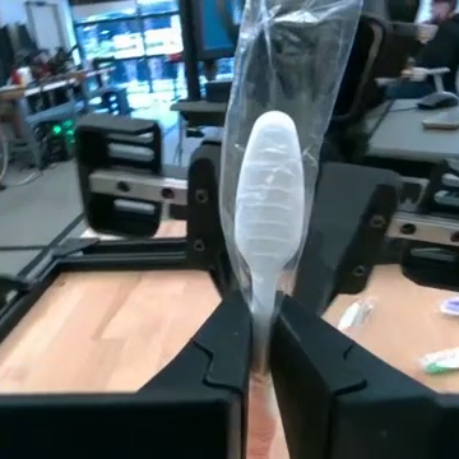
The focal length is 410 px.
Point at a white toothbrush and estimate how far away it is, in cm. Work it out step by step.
Location: (270, 193)
Opposite edges: (236, 242), (300, 242)
Size in the image = 300 − 236 = 64 px
Real size ≈ 1.5 cm
Distance from the camera = focal length × real size ÷ size in the image = 410 × 1.5 ÷ 64 = 9.6 cm
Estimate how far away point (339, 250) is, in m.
0.15
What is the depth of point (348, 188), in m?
0.15
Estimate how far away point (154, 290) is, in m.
0.57
